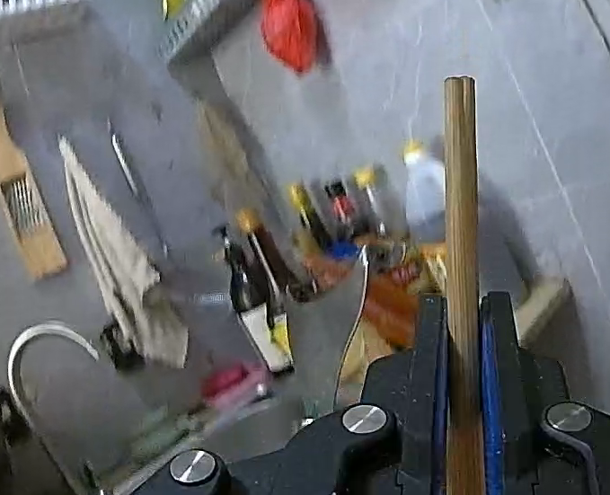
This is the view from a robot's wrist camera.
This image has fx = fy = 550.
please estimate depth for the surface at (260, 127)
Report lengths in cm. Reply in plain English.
Along the camera's viewing axis, the surface at (260, 127) is 102.0 centimeters out.
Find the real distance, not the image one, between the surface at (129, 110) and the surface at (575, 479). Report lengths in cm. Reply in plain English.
The real-world distance between the surface at (129, 110) and the surface at (575, 479) is approximately 98.0 centimeters.
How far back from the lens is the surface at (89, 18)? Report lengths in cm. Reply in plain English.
The surface at (89, 18) sits 90.8 centimeters from the camera.
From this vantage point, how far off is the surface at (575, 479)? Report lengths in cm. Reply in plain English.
The depth of the surface at (575, 479) is 6.6 centimeters.
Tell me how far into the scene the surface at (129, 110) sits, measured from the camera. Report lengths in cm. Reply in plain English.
The surface at (129, 110) is at a depth of 94.0 centimeters.
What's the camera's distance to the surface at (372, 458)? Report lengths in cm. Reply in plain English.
The camera is separated from the surface at (372, 458) by 7.6 centimeters.
